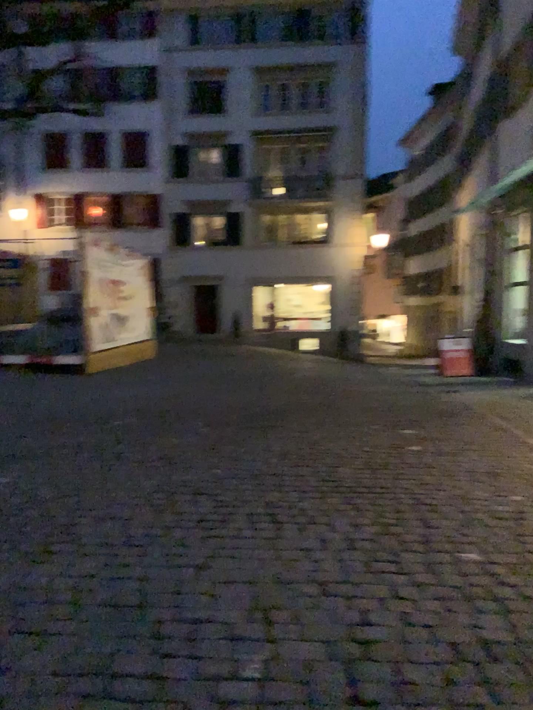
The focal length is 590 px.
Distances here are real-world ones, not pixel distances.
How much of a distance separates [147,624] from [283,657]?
1.93 feet

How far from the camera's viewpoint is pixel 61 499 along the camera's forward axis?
12.7ft

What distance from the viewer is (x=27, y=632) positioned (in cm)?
233

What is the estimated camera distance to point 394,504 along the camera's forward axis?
391cm

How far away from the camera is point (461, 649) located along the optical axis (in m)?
2.27

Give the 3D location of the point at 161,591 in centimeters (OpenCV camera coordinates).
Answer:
(-48, 111, 269)

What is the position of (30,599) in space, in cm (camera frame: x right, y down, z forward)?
(-103, 111, 258)

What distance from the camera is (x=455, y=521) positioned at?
11.9 ft

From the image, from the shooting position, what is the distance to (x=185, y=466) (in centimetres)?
477

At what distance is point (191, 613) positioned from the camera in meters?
2.51

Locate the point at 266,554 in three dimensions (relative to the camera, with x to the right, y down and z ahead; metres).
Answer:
(0.01, 1.09, 3.11)

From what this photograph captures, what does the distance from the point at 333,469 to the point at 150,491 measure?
4.96 ft

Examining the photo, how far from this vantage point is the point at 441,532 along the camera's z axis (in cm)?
344

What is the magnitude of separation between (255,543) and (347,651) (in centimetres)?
108

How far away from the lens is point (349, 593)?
8.83 ft
